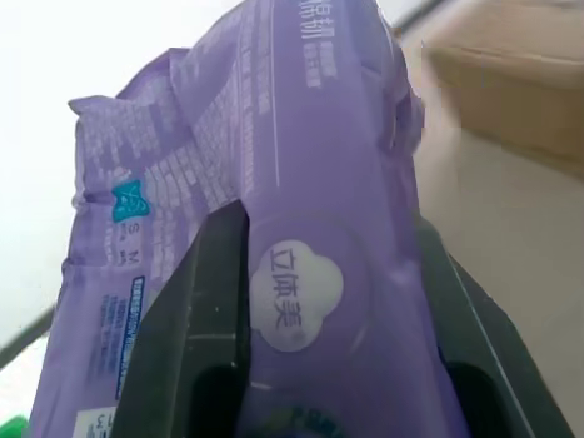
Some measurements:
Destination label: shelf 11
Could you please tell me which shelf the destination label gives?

Shelf 11

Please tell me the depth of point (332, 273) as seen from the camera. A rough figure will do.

~65mm

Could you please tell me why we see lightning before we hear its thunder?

Light travels much faster through air than sound does.

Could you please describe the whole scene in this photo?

A shiny purple plastic package with white printing is held between two dark gripper fingers in the foreground. Behind it are a bright white area on the left and a blurry beige surface with a brown, box-like object on the right.

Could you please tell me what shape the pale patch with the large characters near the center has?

It has a rounded, scalloped shape like a flower or a cloud.

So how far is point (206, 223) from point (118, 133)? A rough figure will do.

~78mm

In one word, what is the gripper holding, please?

Package

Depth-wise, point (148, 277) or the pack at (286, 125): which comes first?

the pack at (286, 125)

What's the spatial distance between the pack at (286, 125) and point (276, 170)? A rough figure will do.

~9mm

